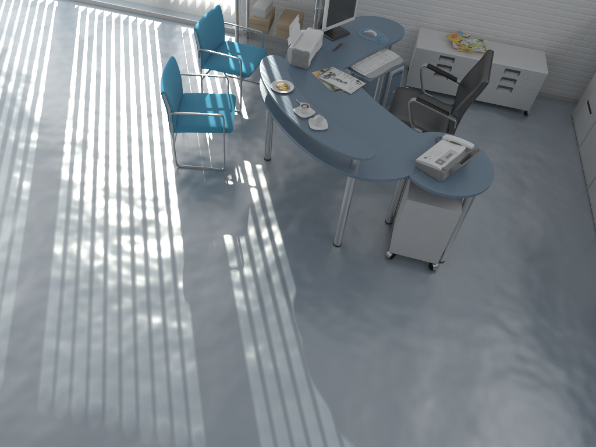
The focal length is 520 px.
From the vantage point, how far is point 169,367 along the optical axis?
3.05m

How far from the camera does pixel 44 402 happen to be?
285cm

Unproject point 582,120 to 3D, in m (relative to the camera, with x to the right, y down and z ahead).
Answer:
(2.70, -0.98, 4.91)

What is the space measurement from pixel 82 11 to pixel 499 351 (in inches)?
215

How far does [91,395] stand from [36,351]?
46 cm

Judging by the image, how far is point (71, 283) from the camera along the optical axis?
3.38m

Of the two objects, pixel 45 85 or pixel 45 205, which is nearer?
pixel 45 205

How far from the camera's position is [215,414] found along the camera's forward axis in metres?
2.88

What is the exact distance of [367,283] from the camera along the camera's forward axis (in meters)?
3.58

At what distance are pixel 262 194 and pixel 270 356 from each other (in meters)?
1.40

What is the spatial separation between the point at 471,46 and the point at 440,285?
251 centimetres

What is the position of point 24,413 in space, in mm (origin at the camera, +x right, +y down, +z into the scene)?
(-1485, 1031, 2799)

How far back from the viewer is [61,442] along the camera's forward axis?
8.91 ft

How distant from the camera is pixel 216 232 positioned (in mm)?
3770

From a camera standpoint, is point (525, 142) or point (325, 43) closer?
point (325, 43)

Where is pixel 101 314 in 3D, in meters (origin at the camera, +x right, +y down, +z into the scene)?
(-1.23, 0.57, 3.24)

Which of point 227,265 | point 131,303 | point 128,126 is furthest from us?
point 128,126

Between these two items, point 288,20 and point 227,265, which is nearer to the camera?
point 227,265

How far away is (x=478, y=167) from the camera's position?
10.9ft

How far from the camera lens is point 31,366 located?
2.98 metres

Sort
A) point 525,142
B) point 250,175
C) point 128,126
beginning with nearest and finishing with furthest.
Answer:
point 250,175 < point 128,126 < point 525,142

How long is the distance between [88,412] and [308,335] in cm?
134

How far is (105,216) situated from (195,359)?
1361 mm
